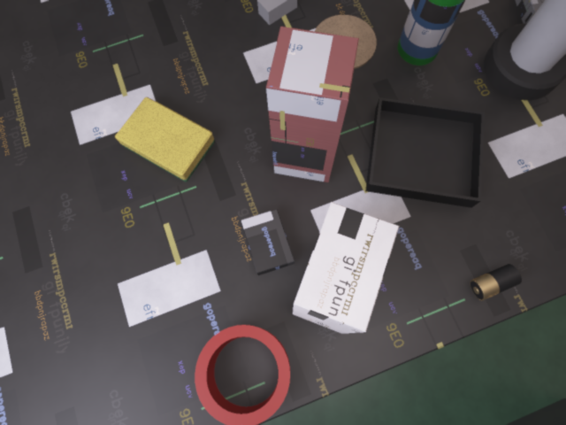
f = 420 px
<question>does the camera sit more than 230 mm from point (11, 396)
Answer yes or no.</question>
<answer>yes</answer>
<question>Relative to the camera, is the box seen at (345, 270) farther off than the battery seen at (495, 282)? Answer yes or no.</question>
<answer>no</answer>
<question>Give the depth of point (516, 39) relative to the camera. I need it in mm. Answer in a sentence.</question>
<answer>The depth of point (516, 39) is 551 mm.</answer>
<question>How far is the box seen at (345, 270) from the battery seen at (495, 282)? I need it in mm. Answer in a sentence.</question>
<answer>The estimated distance from the battery seen at (495, 282) to the box seen at (345, 270) is 235 mm.</answer>
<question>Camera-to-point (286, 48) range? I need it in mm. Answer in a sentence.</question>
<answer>The scene depth at point (286, 48) is 372 mm.</answer>
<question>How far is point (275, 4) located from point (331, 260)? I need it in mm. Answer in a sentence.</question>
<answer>Going straight from point (275, 4) to point (331, 260) covers 421 mm.</answer>
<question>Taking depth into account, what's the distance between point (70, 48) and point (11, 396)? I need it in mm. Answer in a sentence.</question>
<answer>Measured in 3D, the distance from point (70, 48) to point (11, 396) is 472 mm.</answer>
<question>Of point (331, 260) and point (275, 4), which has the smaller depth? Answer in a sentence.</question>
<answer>In the comparison between point (331, 260) and point (275, 4), the closer to the camera is point (331, 260).</answer>
